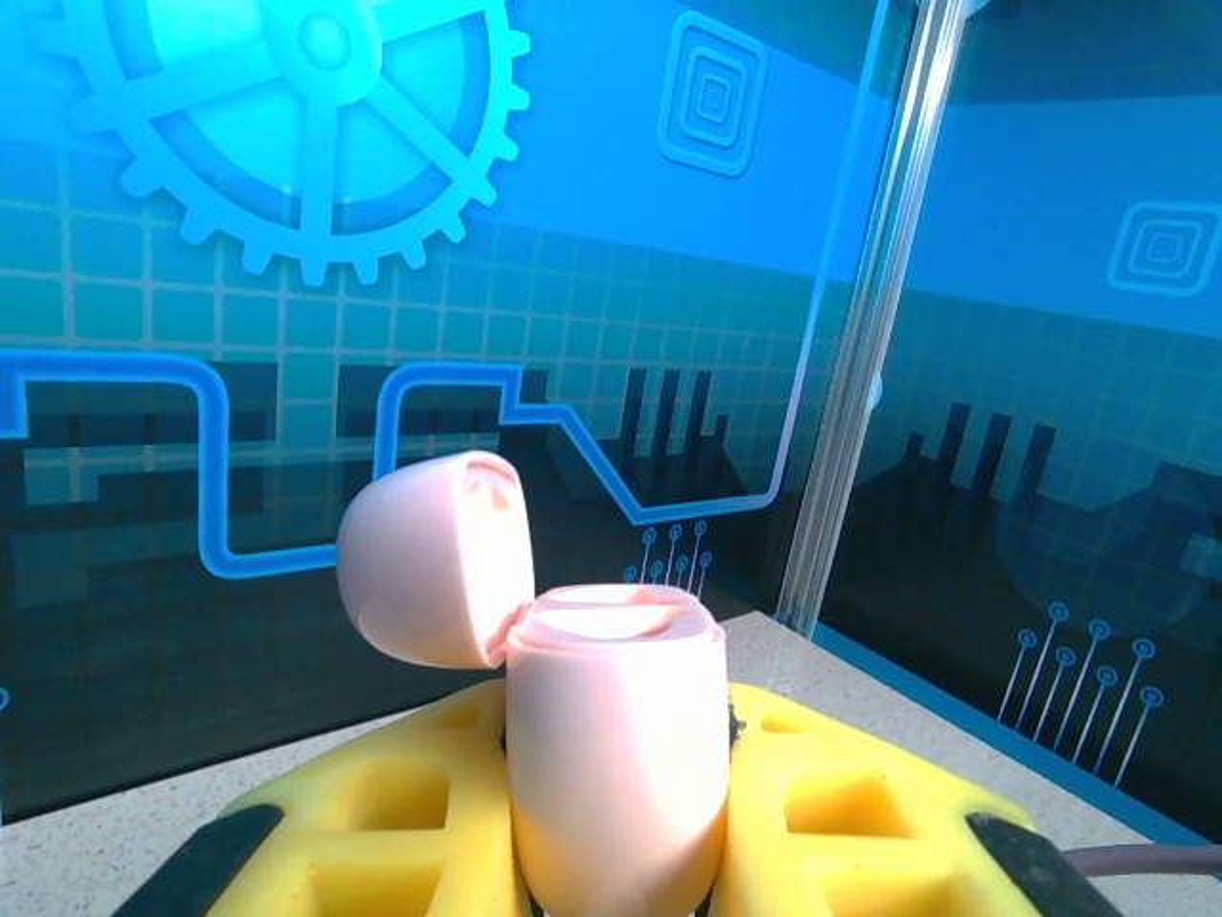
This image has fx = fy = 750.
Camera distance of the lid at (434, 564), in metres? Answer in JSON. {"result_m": 0.075}
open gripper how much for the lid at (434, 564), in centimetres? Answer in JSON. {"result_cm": 2.1}
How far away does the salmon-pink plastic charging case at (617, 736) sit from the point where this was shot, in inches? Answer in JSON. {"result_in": 2.6}
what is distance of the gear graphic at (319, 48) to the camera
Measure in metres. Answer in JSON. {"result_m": 0.447}
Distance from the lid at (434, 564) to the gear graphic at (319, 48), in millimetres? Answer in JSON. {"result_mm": 480}
